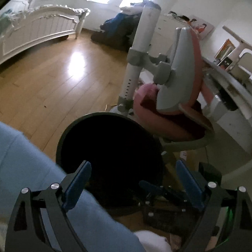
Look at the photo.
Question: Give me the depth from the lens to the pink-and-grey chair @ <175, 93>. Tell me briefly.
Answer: Around 45.1 centimetres.

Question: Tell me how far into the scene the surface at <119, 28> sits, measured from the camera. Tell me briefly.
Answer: Around 177.0 centimetres.

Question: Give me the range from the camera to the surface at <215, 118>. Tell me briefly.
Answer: Looks like 26.9 centimetres.

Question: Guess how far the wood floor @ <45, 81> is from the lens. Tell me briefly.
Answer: Close to 91.4 centimetres.

